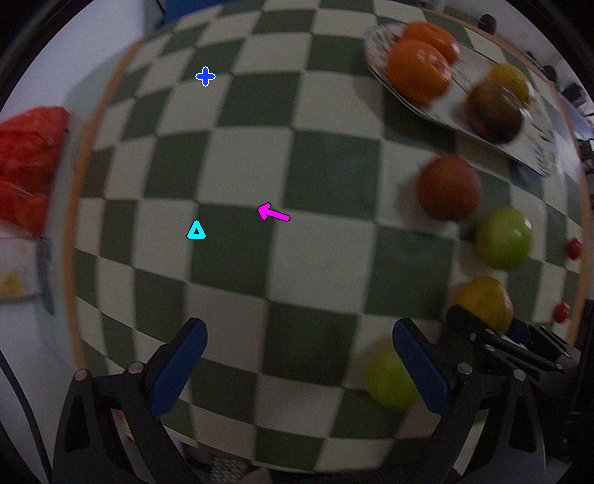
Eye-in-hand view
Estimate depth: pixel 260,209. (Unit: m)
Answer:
0.190 m
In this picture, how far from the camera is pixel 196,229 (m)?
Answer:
0.197 m
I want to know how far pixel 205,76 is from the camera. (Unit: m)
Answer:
0.195 m
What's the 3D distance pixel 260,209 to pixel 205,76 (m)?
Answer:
0.190 m
